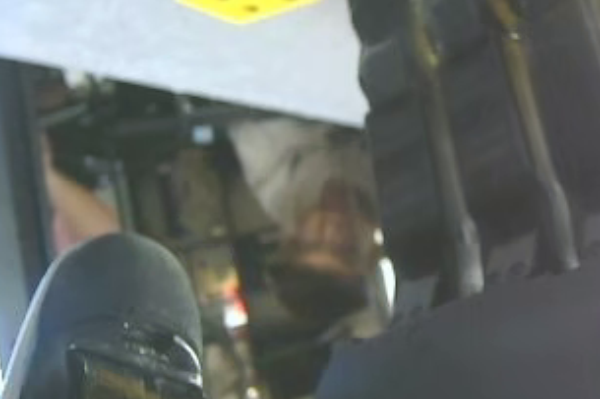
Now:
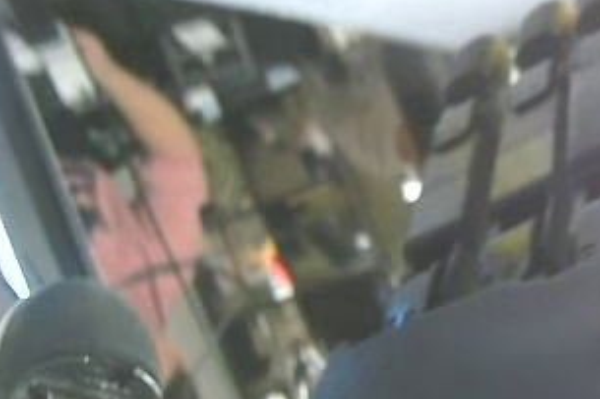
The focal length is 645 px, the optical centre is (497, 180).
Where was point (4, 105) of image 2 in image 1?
[15, 156]
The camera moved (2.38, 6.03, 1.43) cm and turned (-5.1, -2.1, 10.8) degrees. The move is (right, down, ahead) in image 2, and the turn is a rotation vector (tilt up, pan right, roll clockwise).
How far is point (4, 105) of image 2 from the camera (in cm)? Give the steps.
Match in image 1: (15, 156)
Lens distortion: small
Without the rotation = (15, 156) rotated by (5.1, 2.1, -10.8) degrees = (49, 187)
Parallax in y = 187 - 105 = 82 px
Pixels from centre = 187 - 180 = 7 px
Depth = (focal length * move down - pixels from centre * move ahead) / parallax = (645 * 6.03 - 7 * 1.43) / 82 = (3889.35 - 10.01) / 82 = 3879.34 / 82 = 47.3 cm
